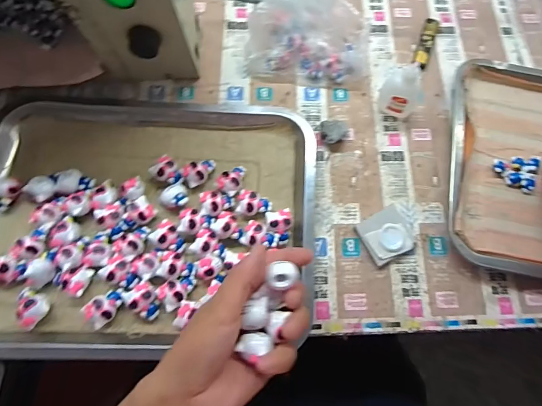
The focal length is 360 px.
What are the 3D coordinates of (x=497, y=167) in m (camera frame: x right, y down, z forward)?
(0.264, -0.041, 0.399)

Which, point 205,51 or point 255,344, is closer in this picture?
point 255,344

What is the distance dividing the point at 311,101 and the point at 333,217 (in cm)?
14.8

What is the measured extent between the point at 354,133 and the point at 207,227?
7.97 inches

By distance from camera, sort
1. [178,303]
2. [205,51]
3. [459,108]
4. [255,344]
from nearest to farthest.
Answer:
[255,344] < [178,303] < [459,108] < [205,51]

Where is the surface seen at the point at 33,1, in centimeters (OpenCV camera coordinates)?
(-28.9, -24.9, 45.4)

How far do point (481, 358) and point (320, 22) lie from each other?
93.9 centimetres

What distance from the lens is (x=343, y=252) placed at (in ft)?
1.281

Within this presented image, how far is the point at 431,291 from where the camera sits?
0.376 metres

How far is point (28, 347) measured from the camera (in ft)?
1.235

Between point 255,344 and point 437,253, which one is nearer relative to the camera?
point 255,344

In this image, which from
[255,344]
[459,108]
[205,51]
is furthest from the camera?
[205,51]

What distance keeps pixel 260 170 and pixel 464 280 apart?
0.818 ft

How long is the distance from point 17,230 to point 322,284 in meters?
0.326

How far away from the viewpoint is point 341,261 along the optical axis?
0.387 meters

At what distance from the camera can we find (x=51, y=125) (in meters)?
0.433

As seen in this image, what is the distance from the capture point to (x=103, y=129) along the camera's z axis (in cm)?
43.4

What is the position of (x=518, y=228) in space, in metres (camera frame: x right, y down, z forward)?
(0.276, 0.028, 0.387)

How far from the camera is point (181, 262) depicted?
1.228 feet

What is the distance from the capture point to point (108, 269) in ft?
1.227

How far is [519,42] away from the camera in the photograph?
449 millimetres

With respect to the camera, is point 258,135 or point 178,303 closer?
point 178,303

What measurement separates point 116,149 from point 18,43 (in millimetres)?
185
